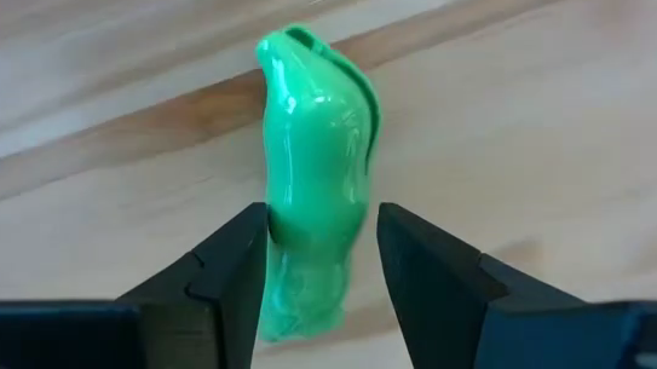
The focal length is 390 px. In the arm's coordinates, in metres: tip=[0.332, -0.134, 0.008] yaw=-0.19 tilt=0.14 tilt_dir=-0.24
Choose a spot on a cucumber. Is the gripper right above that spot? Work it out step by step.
Cucumber: at (316, 195)
Where the gripper would land: (330, 223)
Error right in the image ~ -0.006 m
Error up in the image ~ 0.013 m
Image right, in the arm's axes = (cos(yaw), sin(yaw)) = (cos(-0.19), sin(-0.19)) = (0.982, -0.189)
Image up, in the arm's axes = (-sin(yaw), cos(yaw)) = (0.189, 0.982)
Move = error right * image right + error up * image up = -0.006 * (0.982, -0.189) + 0.013 * (0.189, 0.982) = (-0.003, 0.014) m
Goal = tip + move = (0.332, -0.134) + (-0.003, 0.014) = (0.329, -0.120) m
Distance to move = sqrt((-0.003)**2 + 0.014**2) = 0.014 m
Lined up (within 0.02 m)? 0.014 < 0.02, so yes
